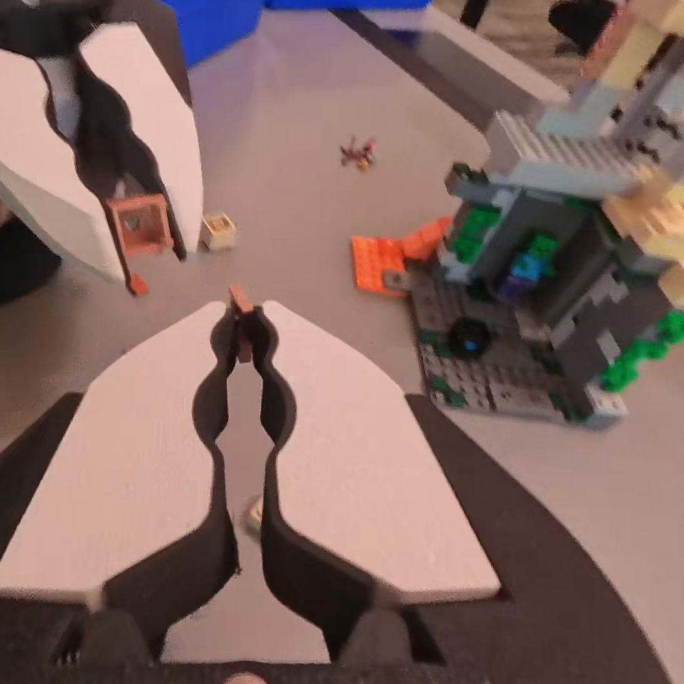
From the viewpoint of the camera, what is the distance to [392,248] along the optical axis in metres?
0.35

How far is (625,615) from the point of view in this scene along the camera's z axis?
69 millimetres

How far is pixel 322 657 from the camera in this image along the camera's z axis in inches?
7.23

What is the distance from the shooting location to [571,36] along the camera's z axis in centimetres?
220.4

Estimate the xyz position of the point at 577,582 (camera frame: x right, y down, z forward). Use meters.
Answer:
(0.028, 0.030, 0.072)

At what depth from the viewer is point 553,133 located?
0.30 meters

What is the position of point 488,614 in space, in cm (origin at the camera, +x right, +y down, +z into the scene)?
(1.6, 3.2, 6.6)

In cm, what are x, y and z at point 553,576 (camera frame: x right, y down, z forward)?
(2.5, 2.9, 7.1)

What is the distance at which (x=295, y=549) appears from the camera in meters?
0.07

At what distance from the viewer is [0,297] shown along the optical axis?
0.23m

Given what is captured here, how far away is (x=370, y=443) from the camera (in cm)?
8.7

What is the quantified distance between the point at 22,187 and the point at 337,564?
0.14 meters

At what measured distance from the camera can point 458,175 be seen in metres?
0.29
